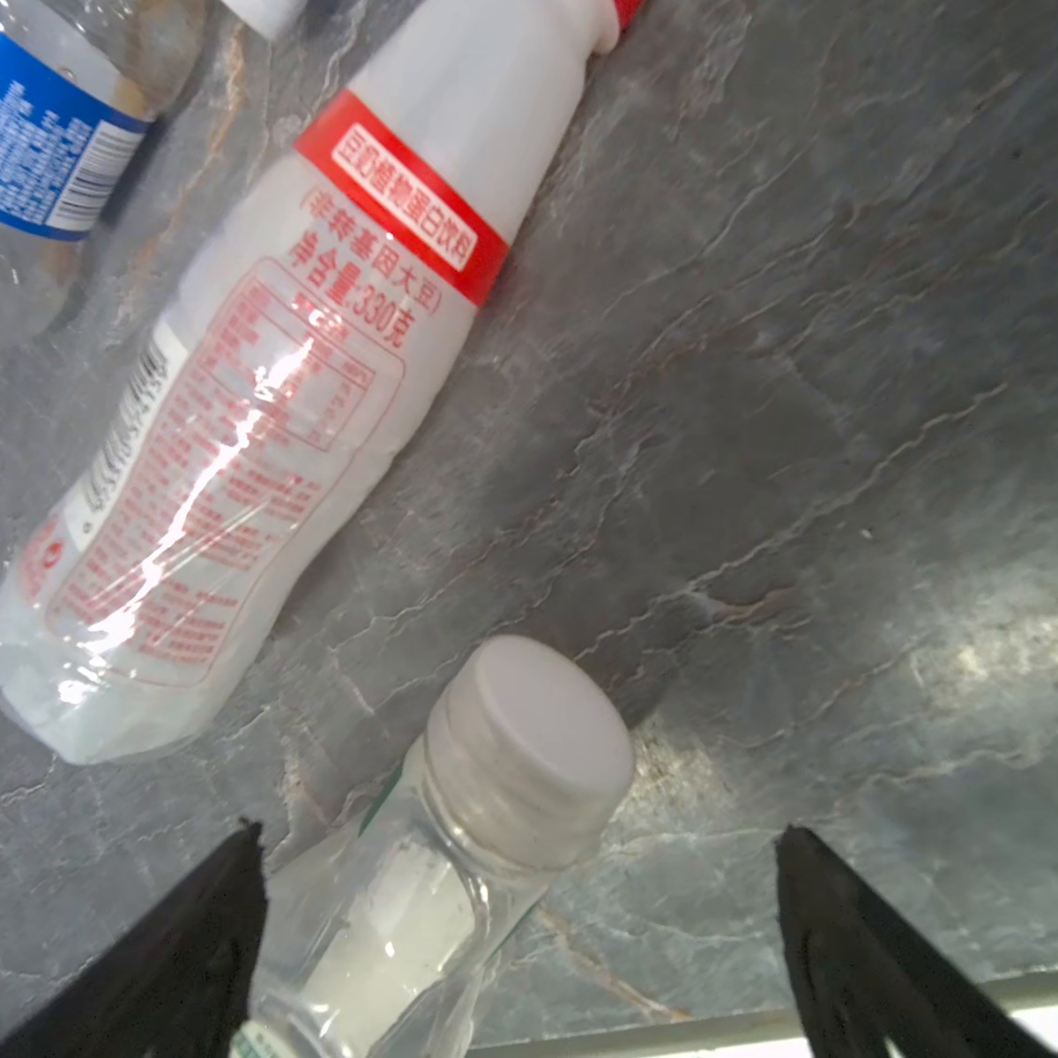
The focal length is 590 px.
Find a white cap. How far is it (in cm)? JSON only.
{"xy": [530, 747], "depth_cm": 10.7}
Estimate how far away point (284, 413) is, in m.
0.115
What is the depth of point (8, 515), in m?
0.233
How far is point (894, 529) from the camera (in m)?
0.121
